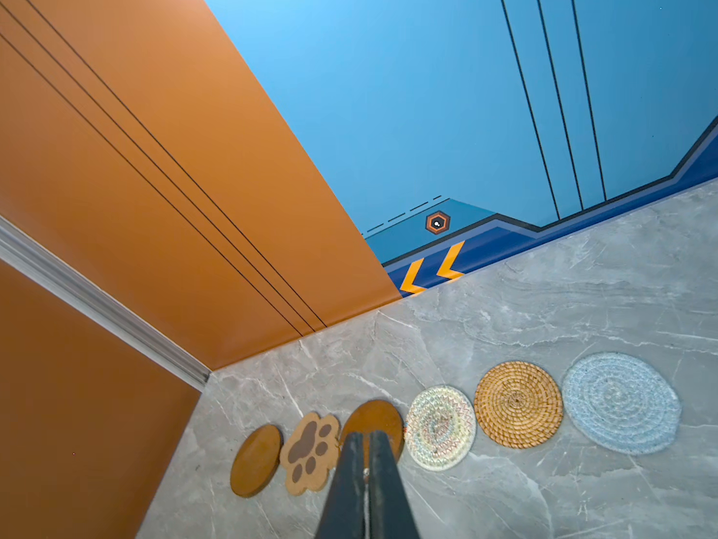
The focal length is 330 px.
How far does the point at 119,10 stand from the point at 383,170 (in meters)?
0.40

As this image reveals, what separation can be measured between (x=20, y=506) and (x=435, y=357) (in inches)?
28.49

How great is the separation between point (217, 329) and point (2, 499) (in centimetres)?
40.6

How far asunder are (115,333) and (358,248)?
613mm

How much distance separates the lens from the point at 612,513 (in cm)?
30.5

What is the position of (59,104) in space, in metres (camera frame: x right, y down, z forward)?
(-0.458, -0.238, 0.513)

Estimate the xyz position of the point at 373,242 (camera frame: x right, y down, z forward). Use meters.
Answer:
(0.028, -0.050, 0.619)

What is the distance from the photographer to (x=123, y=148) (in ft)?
1.81

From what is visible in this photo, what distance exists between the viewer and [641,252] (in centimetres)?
45.0

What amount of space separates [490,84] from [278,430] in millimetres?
632

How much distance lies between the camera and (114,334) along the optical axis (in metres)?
0.79

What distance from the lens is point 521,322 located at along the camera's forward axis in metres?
0.49

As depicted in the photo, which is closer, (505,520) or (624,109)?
(505,520)

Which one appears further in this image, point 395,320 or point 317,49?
point 395,320

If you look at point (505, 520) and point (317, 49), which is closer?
point (505, 520)

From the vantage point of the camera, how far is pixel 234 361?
2.960 feet

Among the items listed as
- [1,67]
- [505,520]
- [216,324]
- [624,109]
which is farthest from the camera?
[216,324]

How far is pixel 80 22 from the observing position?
1.446 ft

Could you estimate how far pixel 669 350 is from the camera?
1.181 ft

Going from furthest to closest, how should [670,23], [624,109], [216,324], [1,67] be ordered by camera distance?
[216,324] → [1,67] → [624,109] → [670,23]

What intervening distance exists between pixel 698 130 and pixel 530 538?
0.56 meters

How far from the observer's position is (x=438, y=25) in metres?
0.40

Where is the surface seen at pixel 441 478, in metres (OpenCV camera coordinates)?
(0.103, 0.243, 0.410)
